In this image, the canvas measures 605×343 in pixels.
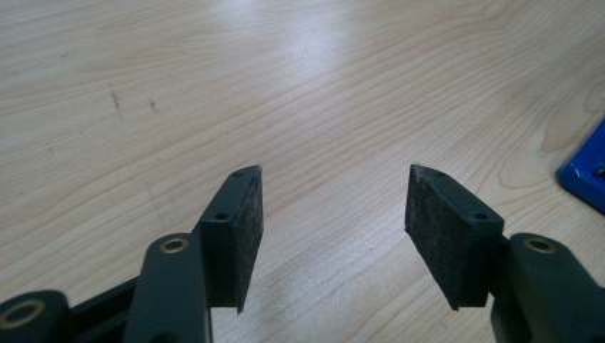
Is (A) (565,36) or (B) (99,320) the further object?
(A) (565,36)

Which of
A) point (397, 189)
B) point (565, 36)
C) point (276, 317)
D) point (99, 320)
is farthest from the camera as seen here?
point (565, 36)

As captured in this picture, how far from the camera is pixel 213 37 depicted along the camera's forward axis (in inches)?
9.97

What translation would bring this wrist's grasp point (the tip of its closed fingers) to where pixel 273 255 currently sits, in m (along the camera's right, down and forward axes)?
(-0.024, 0.032, 0.034)

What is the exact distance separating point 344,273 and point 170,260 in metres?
0.096

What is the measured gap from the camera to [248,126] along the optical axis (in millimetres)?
196

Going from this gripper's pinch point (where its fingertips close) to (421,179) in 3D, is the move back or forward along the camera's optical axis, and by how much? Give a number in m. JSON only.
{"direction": "back", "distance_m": 0.021}

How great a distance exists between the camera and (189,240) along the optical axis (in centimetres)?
6.9

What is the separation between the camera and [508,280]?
6.5cm

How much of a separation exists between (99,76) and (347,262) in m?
0.217

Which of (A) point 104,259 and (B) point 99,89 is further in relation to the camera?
(B) point 99,89

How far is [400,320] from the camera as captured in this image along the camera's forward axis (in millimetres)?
131

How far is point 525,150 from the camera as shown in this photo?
18.5 cm

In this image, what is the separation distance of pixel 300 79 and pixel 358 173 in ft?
0.294

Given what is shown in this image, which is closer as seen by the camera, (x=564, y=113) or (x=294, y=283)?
(x=294, y=283)

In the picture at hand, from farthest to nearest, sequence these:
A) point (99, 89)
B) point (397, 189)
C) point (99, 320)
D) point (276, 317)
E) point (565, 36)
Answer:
point (565, 36), point (99, 89), point (397, 189), point (276, 317), point (99, 320)

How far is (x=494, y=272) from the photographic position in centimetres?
7.1

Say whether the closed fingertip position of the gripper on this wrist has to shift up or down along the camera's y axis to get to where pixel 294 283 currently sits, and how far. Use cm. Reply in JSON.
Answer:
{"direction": "down", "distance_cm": 4.3}

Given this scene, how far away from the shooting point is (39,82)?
0.219m

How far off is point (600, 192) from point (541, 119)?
63mm

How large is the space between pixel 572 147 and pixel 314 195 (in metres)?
0.162

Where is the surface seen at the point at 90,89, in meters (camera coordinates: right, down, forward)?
(-0.149, -0.058, 0.215)

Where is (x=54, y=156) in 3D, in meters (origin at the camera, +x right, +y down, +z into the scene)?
(-0.146, -0.009, 0.181)

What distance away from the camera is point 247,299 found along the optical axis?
0.135 meters

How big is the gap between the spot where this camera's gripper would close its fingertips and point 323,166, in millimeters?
65

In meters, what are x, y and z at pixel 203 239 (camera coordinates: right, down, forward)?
(-0.023, 0.016, 0.071)

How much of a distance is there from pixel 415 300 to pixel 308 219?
0.201ft
